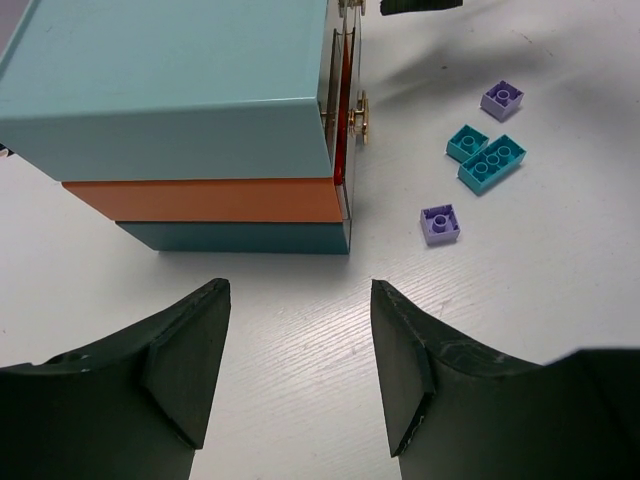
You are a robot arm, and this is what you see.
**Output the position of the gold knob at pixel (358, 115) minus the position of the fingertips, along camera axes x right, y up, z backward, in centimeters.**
(4.6, 12.9, -19.5)

